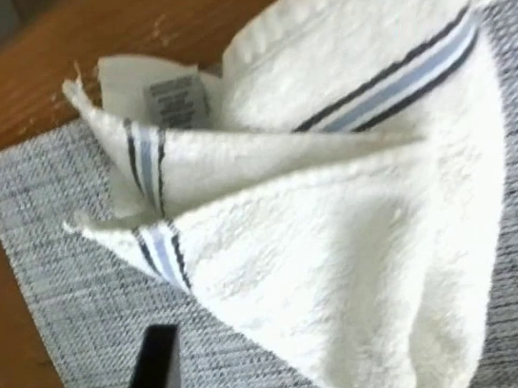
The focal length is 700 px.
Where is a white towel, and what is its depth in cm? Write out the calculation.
Position in the image: (308, 211)
Edge pixels: (112, 163), (502, 182)
Apparent span = sqrt((502 - 112)^2 + (182 - 163)^2) = 390 px
Physical span: about 15.4 cm
Depth = focal length * physical span / apparent span = 700 * 15.4 / 390 = 27.6 cm
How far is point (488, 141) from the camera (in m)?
0.252
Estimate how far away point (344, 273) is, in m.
0.275
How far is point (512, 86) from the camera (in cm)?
27.6
